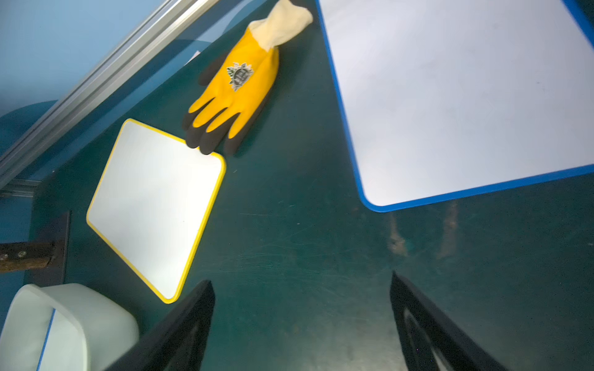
Which direction, as seen by the camera, would carry the yellow work glove seen at (227, 107) toward the blue strip seen at (537, 179) rather than away from it: left or right? right
Seen from the camera, would moving rightward make the gripper's sideways miss of the blue strip seen at (537, 179) worse? no
To approach the yellow work glove seen at (227, 107) from its side facing away from the gripper, should you come in from the left or right, in the camera's view? left
A laser rangefinder at the camera fires one pulse that strikes both the blue strip seen at (537, 179) and the yellow work glove seen at (227, 107). Does the reflection off the blue strip seen at (537, 179) come back later? no
A list sorted from nearest to farthest from the camera puts the blue strip seen at (537, 179) before the yellow work glove seen at (227, 107). Is that order wrong or correct? correct
